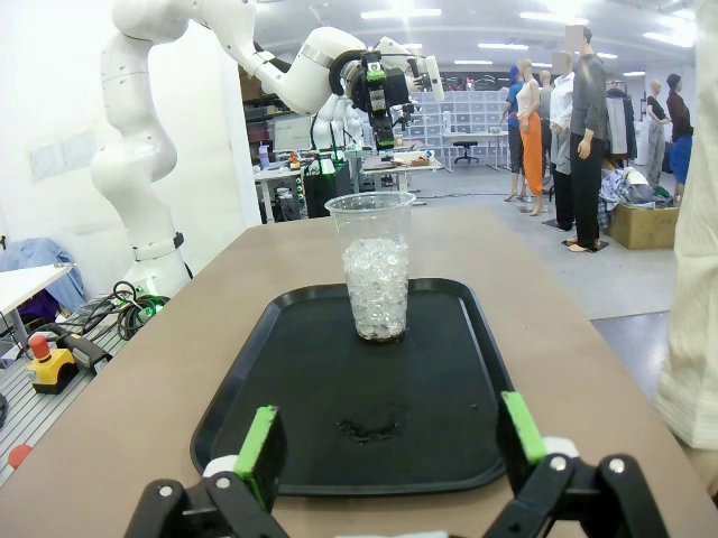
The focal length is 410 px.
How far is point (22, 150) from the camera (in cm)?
183.2
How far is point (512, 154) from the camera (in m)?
4.177
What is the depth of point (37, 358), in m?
0.587
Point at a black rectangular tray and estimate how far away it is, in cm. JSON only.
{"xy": [385, 419], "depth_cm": 30.6}
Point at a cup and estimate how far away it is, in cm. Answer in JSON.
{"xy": [373, 221], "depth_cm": 35.7}
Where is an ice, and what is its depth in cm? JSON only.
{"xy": [375, 262], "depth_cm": 37.5}
